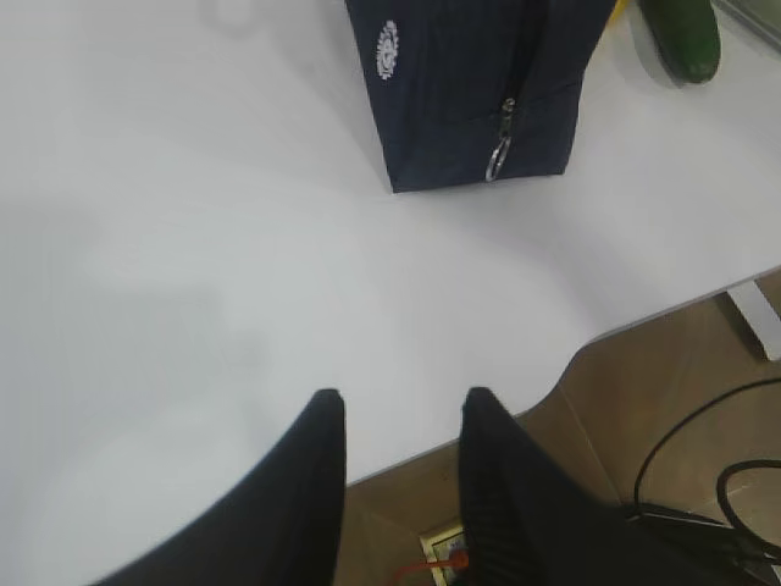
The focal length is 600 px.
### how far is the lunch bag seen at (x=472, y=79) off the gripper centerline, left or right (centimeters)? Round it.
right: 4

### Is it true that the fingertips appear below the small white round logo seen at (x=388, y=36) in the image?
yes

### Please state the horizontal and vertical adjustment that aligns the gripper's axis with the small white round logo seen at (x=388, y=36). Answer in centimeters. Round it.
left: 1; up: 8

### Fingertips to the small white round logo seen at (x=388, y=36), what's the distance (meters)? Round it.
0.31

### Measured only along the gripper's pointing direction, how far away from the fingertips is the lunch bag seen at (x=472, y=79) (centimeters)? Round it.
25

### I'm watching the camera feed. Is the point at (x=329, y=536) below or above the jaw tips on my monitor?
below

